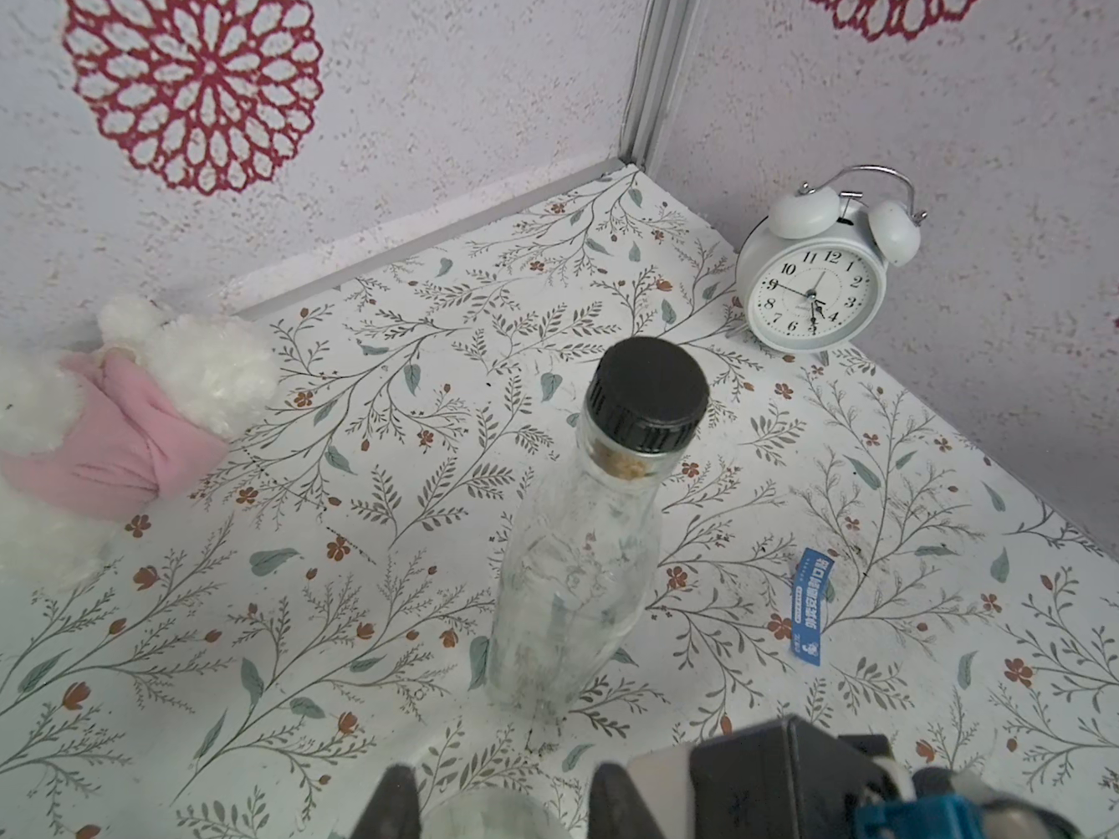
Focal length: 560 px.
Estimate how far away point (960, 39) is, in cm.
42.4
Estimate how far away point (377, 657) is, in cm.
35.7
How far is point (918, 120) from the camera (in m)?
0.465
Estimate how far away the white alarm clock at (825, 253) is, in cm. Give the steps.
Physical size: about 11.0 cm
Edges: (768, 216), (884, 292)
Size in pixels = sqrt((884 - 768)^2 + (292 - 216)^2) = 139 px
Depth = focal length * physical size / size in pixels = 560 * 11.0 / 139 = 44.3 cm
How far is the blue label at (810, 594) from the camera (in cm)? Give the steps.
Physical size: about 7.7 cm
Edges: (802, 659), (816, 550)
Size in pixels = sqrt((816 - 802)^2 + (659 - 550)^2) = 110 px
Depth = focal length * physical size / size in pixels = 560 * 7.7 / 110 = 39.2 cm
